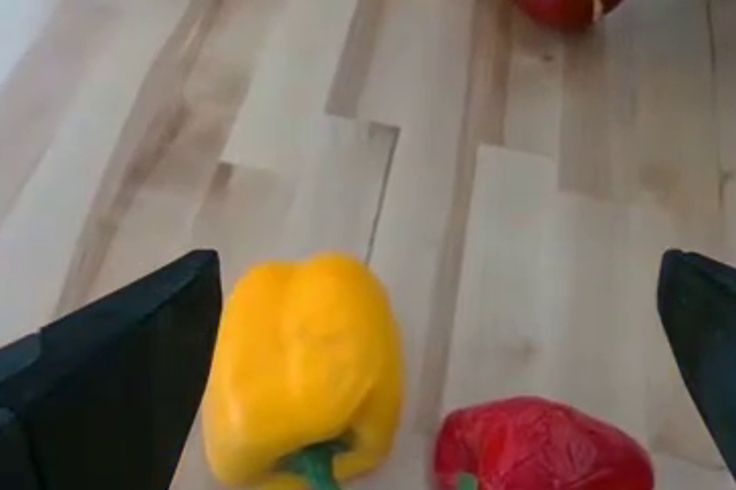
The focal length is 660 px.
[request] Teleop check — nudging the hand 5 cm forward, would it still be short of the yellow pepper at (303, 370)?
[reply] yes
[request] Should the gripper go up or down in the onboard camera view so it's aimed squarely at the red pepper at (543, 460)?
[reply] down
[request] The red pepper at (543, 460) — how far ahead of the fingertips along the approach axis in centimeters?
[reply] 7.0 cm
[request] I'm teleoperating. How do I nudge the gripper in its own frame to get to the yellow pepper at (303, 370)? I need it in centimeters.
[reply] left: 3.7 cm, down: 8.0 cm, forward: 8.0 cm
